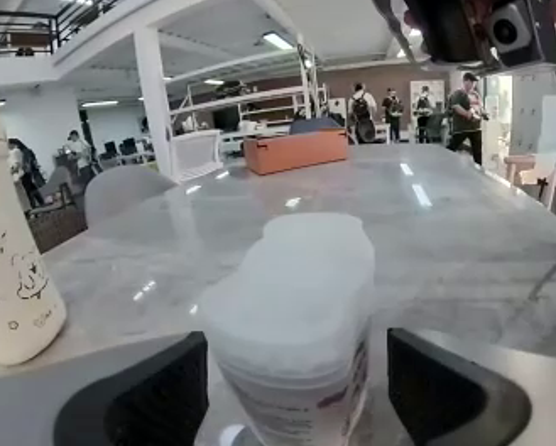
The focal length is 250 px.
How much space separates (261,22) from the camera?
3617 mm

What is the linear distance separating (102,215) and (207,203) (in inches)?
16.35

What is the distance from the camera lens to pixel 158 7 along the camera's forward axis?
2.42 metres

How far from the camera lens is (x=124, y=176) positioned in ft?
2.42

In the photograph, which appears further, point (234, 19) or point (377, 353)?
point (234, 19)

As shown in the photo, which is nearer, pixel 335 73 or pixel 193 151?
pixel 193 151

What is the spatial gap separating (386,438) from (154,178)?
0.89m

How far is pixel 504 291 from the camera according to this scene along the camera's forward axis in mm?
141

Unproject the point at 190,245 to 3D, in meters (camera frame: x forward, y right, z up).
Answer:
(0.289, -0.101, -0.027)

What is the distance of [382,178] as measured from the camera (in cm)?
43.7

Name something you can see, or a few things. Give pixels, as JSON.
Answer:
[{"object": "cotton swab container", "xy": [298, 308]}]

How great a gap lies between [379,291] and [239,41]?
567.4 cm

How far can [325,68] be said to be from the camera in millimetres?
5790

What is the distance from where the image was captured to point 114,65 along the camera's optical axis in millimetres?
4263

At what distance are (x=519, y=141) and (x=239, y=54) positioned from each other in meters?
5.72

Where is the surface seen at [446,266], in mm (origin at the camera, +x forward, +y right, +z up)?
(181, 136, -37)

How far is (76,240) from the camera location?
0.35 metres

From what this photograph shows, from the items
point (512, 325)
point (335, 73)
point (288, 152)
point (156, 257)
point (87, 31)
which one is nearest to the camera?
point (512, 325)
